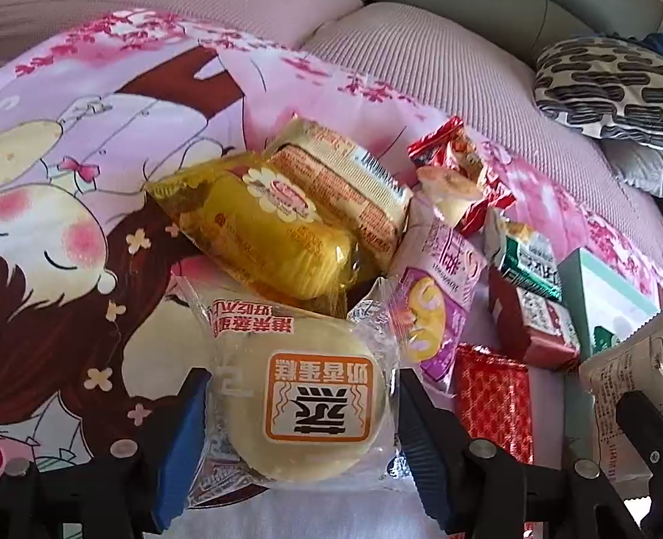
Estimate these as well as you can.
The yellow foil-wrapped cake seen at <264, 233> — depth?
About 15.6 cm.
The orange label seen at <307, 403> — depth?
About 9.7 cm.
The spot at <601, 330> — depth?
About 24.3 cm.
